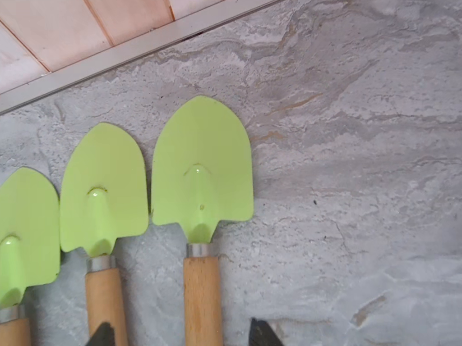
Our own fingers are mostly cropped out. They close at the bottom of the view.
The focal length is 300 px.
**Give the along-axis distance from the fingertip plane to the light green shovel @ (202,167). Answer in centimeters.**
12.4 centimeters along the approach axis.

